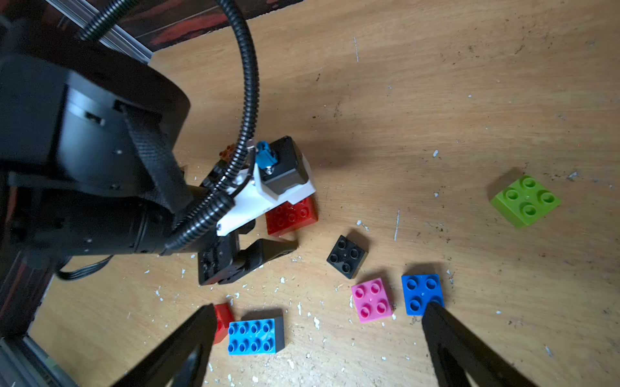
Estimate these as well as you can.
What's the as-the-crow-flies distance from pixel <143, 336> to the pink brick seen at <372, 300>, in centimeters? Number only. 36.0
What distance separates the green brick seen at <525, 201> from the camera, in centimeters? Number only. 18.4
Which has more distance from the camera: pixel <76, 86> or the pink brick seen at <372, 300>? pink brick seen at <372, 300>
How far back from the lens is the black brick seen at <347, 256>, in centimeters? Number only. 22.9
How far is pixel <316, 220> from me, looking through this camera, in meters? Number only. 0.271
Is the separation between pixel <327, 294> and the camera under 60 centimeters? yes
